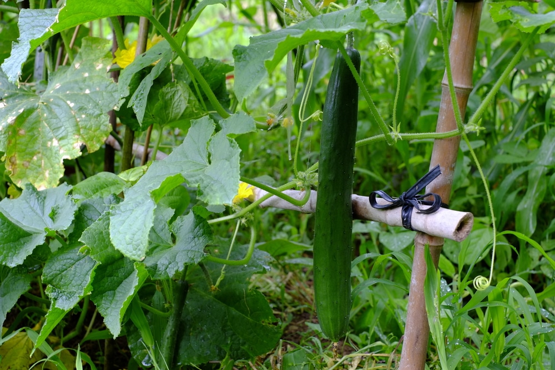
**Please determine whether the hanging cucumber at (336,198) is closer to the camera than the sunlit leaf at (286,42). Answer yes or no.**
No

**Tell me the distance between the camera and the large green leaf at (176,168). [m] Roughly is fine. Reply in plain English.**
About 0.72 meters.

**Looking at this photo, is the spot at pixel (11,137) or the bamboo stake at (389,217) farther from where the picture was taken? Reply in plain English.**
The spot at pixel (11,137) lies farther out.

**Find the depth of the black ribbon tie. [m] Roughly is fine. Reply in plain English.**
Estimated at 0.74 meters.

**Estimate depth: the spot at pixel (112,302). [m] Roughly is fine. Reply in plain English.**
Depth: 0.77 meters.

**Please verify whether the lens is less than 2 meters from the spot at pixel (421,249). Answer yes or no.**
Yes

